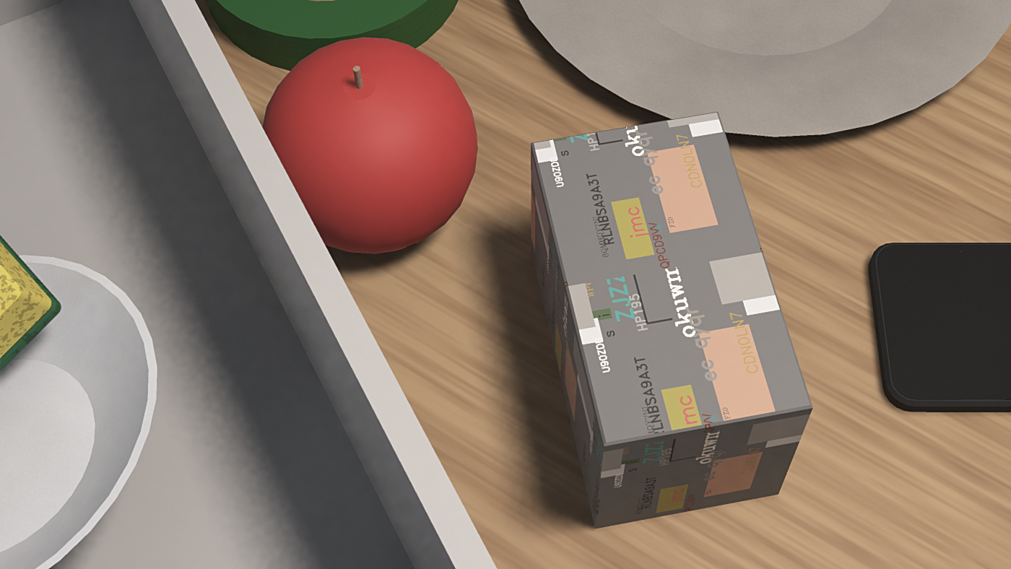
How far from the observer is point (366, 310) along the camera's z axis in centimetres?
56.6

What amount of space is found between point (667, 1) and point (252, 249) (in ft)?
0.677

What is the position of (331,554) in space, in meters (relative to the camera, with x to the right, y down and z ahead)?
(-0.061, 0.094, 0.515)

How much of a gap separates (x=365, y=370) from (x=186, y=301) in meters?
0.168

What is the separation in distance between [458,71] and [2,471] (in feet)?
0.799

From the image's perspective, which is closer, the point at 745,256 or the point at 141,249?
the point at 745,256

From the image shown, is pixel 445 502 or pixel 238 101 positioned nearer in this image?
pixel 445 502

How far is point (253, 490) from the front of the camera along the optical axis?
52.7cm

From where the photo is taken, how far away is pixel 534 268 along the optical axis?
57.3 centimetres

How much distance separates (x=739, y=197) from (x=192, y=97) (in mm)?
201

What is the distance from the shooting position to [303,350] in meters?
0.554

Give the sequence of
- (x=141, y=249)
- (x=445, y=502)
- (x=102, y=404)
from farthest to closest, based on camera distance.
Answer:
(x=141, y=249), (x=102, y=404), (x=445, y=502)

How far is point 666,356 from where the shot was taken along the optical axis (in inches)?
18.51

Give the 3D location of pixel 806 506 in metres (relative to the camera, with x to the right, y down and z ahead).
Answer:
(0.106, 0.078, 0.525)

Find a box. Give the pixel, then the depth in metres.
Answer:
[663,320], 0.476 metres

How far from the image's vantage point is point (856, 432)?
21.18 inches

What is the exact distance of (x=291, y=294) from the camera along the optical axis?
0.505 meters

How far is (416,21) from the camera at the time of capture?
2.010 ft
